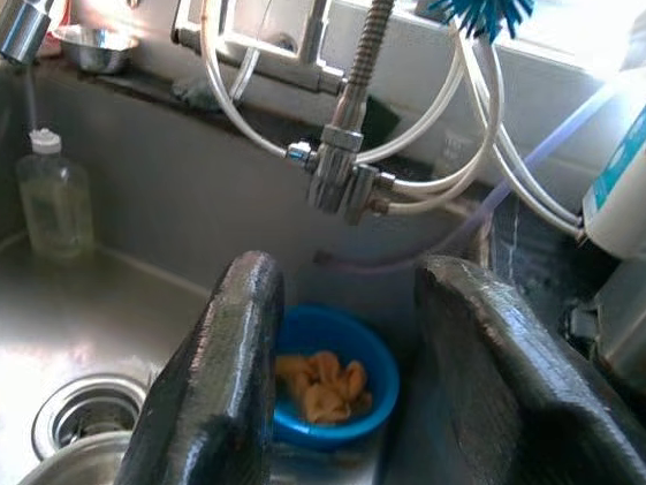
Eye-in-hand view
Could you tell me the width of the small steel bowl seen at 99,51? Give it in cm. 7.2 centimetres.
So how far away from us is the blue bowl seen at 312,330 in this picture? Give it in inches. 20.8 inches.
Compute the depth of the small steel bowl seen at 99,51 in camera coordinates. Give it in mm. 489 millimetres.
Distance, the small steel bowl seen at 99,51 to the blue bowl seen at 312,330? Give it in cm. 38.3 centimetres.
